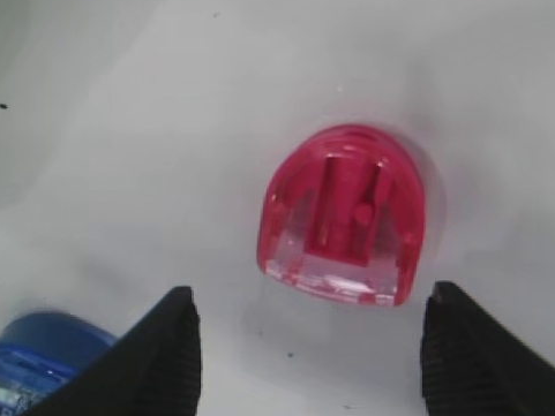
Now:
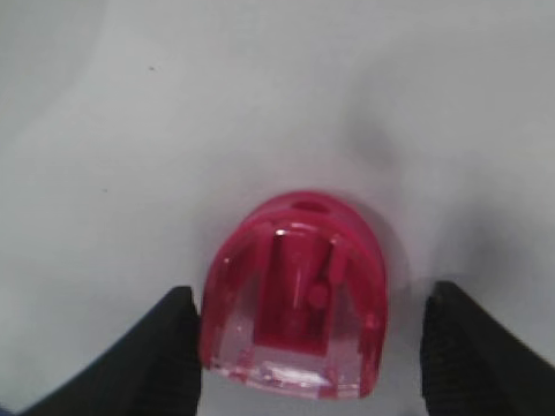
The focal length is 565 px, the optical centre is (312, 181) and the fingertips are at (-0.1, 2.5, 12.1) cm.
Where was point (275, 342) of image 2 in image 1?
[323, 252]
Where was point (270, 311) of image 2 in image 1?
[320, 225]
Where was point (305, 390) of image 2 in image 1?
[347, 295]
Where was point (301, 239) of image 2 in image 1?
[351, 161]
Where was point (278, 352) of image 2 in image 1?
[326, 261]
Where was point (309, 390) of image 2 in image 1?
[351, 295]
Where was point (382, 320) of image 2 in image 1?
[419, 239]
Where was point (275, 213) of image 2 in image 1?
[328, 138]
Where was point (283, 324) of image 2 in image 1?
[331, 237]
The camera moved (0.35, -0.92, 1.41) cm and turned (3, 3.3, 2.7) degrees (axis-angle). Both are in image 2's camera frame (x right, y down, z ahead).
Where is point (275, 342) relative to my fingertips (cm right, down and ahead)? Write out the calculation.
Same point in image 1: (323, 252)
Lens distortion: small
Without the rotation = (323, 252) rotated by (-3, -3.3, -2.7) degrees = (294, 282)
Parallax in y = 282 - 342 = -60 px
Pixels from centre = 282 - 181 = 101 px
Depth = (focal length * move down - pixels from centre * move ahead) / parallax = (565 * (-0.92) - 101 * 1.41) / (-60) = (-519.8 - 142.41) / (-60) = -662.21 / (-60) = 11.0 cm
Right of the camera = (x - centre x) * depth / focal length = (275 - 312) * 11.0 / 565 = -0.7 cm
Down from the camera = (y - centre y) * depth / focal length = (342 - 181) * 11.0 / 565 = 3.1 cm
From the fingertips = (right, down, depth) - fingertips = (-0.7, 3.1, 11.0) - (-0.1, 2.5, 12.1) = (-0.6, 0.6, -1.1) cm
Is that point where the fingertips would close? yes
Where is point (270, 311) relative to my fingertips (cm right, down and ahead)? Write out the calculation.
Same point in image 1: (320, 225)
Lens distortion: small
Without the rotation = (320, 225) rotated by (-3, -3.3, -2.7) degrees = (290, 255)
Parallax in y = 255 - 311 = -56 px
Pixels from centre = 255 - 181 = 74 px
Depth = (focal length * move down - pixels from centre * move ahead) / parallax = (565 * (-0.92) - 74 * 1.41) / (-56) = (-519.8 - 104.34) / (-56) = -624.14 / (-56) = 11.1 cm
Right of the camera = (x - centre x) * depth / focal length = (270 - 312) * 11.1 / 565 = -0.8 cm
Down from the camera = (y - centre y) * depth / focal length = (311 - 181) * 11.1 / 565 = 2.6 cm
From the fingertips = (right, down, depth) - fingertips = (-0.8, 2.6, 11.1) - (-0.1, 2.5, 12.1) = (-0.7, 0.1, -1.0) cm
Is that point where the fingertips would close? yes
